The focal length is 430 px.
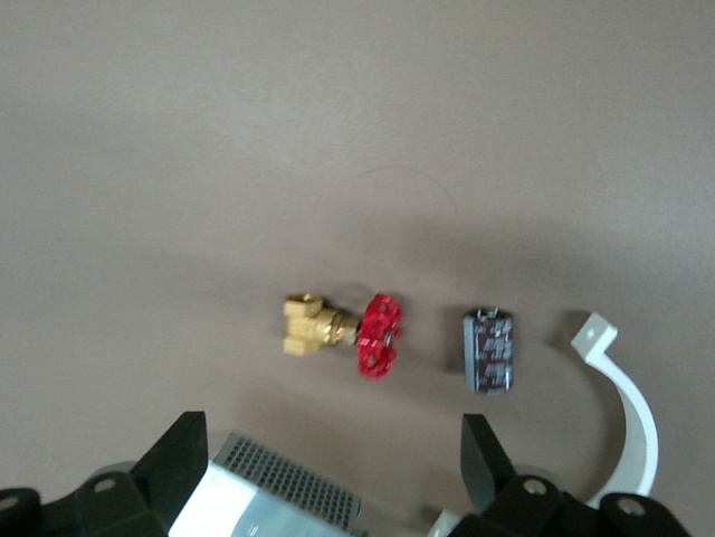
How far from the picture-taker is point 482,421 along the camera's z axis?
142 mm

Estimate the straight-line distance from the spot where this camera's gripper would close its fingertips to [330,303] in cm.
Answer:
13.2

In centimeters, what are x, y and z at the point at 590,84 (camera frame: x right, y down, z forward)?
(13.2, -10.9, 24.8)

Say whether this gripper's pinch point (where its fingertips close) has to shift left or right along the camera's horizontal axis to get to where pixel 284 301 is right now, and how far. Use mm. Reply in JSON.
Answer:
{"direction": "left", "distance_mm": 41}

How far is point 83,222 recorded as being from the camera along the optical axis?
0.293 metres

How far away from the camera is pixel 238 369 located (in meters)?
0.306

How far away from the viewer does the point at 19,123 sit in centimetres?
28.2

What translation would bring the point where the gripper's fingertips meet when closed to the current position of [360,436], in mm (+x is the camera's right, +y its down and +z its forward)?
(10, 54, 144)

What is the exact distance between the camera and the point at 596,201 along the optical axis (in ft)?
0.855

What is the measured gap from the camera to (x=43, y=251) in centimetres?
30.0

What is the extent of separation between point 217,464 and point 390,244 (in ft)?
0.602

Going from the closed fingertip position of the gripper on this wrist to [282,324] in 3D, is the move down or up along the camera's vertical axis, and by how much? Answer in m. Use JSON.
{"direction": "up", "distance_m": 0.027}

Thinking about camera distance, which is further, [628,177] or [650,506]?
[628,177]

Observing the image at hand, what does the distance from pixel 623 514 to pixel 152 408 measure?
12.31 inches

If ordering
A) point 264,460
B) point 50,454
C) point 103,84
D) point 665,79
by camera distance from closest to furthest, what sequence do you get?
point 665,79 < point 103,84 < point 264,460 < point 50,454

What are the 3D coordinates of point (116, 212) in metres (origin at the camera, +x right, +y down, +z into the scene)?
(-0.164, -0.041, 0.289)

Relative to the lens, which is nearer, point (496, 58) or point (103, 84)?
point (496, 58)

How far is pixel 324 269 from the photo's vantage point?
285 mm

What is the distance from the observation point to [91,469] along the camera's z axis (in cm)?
33.4

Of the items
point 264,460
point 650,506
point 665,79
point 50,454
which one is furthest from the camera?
point 50,454

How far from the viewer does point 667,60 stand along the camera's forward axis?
242mm

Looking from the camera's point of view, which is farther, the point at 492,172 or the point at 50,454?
the point at 50,454

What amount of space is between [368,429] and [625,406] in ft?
0.552

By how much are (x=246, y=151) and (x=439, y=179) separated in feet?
0.402

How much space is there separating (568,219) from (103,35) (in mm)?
309

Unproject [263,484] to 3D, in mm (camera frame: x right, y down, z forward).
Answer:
(-65, 141, 286)

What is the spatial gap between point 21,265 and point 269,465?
0.226 metres
